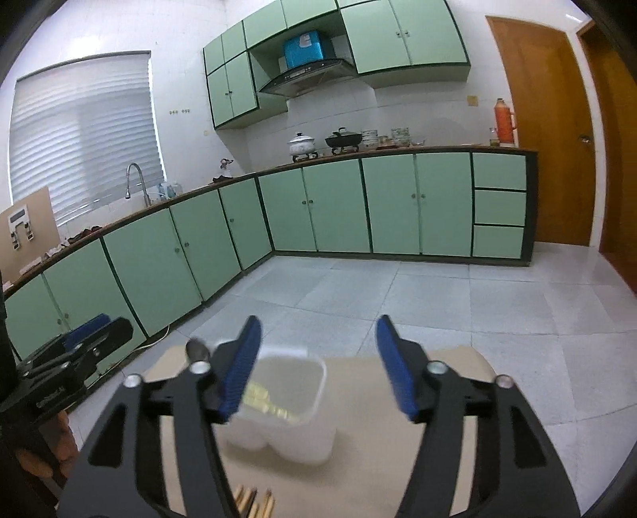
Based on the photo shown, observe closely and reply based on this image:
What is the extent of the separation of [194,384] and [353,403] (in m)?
0.265

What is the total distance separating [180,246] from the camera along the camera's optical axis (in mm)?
1379

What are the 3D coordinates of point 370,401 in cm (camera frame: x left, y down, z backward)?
(-6.5, 17.8, -27.0)

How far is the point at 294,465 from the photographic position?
20.1 cm

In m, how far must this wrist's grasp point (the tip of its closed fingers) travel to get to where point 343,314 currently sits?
1.190

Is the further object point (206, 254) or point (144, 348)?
point (206, 254)

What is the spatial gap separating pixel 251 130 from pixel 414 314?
2467 mm

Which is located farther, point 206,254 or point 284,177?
point 284,177

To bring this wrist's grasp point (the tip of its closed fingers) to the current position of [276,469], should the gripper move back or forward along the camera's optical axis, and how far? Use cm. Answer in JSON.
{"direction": "forward", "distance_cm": 6.7}

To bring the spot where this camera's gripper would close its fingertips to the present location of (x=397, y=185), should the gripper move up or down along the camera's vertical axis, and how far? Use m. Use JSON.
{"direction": "up", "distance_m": 0.526}

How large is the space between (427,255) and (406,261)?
16.6 centimetres

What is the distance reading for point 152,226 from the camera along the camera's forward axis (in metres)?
1.203

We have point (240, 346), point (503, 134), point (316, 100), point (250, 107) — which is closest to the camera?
point (240, 346)

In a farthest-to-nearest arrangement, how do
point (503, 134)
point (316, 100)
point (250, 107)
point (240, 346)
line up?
point (316, 100), point (250, 107), point (503, 134), point (240, 346)

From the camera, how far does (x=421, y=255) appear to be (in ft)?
5.291

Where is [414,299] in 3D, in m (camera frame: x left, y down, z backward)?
(-0.524, 0.210, -1.272)

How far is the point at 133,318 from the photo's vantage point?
1.112 metres

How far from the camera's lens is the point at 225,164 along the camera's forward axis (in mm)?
2140

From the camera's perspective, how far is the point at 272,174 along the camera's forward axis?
1.891 metres

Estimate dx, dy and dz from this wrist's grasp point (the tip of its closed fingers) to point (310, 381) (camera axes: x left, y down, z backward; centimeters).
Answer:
(1.0, 7.3, -7.5)

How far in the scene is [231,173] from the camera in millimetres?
2348

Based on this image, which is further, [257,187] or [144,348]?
[257,187]

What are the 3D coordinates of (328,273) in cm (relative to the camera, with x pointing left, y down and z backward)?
(-6.4, 8.9, -175.3)

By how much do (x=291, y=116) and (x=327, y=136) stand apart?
450mm

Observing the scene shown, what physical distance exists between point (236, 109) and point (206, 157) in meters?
0.559

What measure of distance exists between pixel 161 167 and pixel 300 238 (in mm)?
1393

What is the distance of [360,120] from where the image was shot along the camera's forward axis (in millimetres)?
1851
